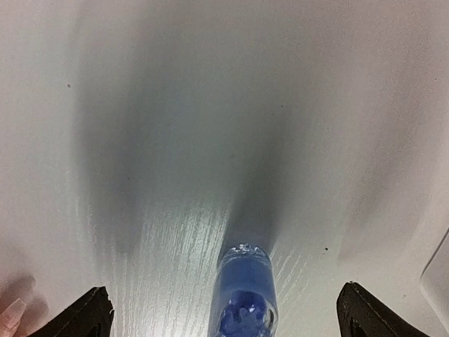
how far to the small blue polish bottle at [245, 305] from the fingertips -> Approximately 2.7 cm.
